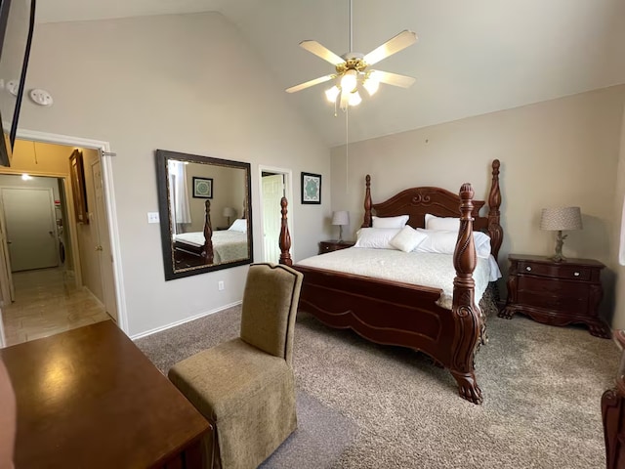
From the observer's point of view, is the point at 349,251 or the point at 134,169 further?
the point at 349,251

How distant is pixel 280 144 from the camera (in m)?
4.04

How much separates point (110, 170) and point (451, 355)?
3.35m

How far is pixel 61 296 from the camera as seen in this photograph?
4.12 metres

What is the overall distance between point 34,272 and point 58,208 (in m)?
1.57

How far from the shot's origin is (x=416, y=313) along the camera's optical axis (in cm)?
204

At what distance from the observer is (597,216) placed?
2.80m

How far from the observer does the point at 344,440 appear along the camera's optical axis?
1.50 metres

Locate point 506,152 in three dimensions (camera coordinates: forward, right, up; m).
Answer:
(3.28, 2.47, 1.04)

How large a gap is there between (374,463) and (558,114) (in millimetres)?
3909

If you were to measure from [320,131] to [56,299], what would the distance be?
199 inches

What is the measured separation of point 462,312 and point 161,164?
3.10 meters

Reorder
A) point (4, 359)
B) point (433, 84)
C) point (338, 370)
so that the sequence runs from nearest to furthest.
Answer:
point (4, 359) < point (338, 370) < point (433, 84)

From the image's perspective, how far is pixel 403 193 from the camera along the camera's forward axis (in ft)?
13.3

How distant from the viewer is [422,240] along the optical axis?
3.29 metres

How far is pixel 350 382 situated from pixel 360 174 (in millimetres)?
3520

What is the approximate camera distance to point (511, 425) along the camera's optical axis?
158 cm

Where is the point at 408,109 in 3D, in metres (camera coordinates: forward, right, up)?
(3.66, 1.37, 1.77)

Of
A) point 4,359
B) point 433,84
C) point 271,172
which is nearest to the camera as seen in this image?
point 4,359

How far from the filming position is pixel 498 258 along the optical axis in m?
3.40

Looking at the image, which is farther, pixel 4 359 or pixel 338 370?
pixel 338 370

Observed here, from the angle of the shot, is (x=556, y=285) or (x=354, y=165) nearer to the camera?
(x=556, y=285)

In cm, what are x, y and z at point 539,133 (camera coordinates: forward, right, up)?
(306, 270, 120)
